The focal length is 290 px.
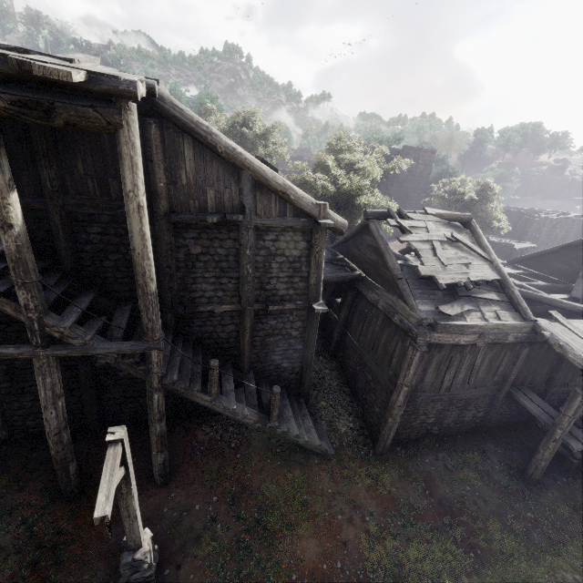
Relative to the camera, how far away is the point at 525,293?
13.6 m

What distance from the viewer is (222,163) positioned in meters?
8.17

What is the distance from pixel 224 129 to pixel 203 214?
1718 cm

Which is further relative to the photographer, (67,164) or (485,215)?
(485,215)

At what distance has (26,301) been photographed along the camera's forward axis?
6.13 meters

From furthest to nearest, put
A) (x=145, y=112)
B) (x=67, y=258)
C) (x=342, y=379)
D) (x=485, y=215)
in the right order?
(x=485, y=215)
(x=342, y=379)
(x=67, y=258)
(x=145, y=112)

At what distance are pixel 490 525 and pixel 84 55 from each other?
56.8ft

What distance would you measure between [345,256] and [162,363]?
10618 millimetres

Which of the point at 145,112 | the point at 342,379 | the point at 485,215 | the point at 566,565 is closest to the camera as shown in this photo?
the point at 145,112

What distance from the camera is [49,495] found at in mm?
8383

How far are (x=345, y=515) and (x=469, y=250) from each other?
10.9m

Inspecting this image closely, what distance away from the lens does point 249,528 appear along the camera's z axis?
8398mm

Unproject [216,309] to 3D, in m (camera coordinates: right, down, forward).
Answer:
(-2.48, 0.59, 9.63)

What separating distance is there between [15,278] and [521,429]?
715 inches

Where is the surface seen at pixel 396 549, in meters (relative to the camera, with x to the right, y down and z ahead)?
(3.05, 7.49, 8.45)

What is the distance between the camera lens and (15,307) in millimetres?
6191

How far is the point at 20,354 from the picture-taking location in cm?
651

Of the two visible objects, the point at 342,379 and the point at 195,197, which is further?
the point at 342,379

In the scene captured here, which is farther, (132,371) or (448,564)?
(448,564)

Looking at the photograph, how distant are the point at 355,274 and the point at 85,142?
10.8 metres

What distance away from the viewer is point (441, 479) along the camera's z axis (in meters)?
10.6

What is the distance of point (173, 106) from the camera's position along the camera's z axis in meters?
7.21

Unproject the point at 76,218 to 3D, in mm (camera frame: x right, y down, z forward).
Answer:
(-5686, -1944, 7727)
